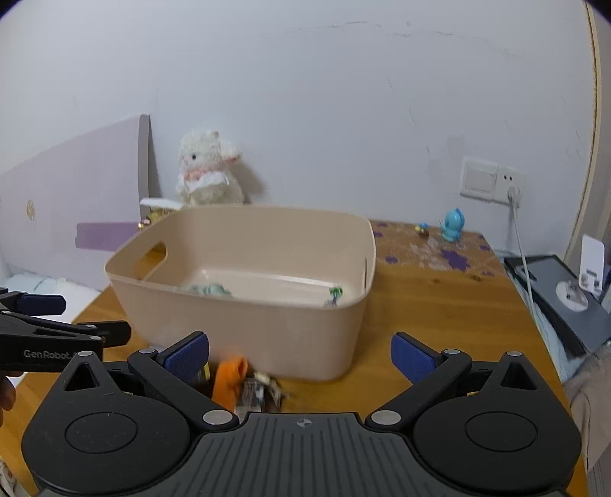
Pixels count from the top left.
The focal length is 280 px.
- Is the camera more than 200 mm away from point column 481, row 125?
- Yes.
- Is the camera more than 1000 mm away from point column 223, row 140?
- No.
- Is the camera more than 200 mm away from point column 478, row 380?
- No.
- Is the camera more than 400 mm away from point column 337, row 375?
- No.
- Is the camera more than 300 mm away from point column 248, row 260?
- Yes.
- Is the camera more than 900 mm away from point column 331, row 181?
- No.
